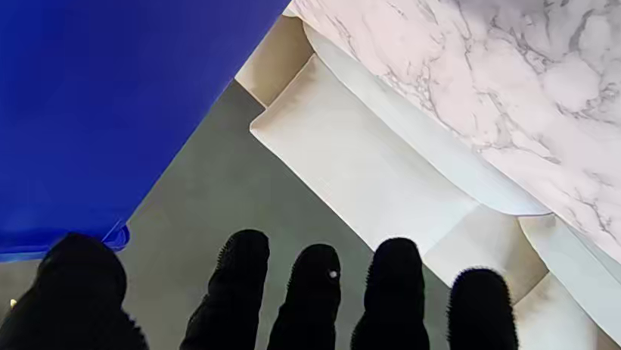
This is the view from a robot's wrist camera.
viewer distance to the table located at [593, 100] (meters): 0.252
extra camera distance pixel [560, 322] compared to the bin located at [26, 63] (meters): 0.435
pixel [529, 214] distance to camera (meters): 0.569
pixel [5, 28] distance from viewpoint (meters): 0.105
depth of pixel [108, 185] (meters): 0.184
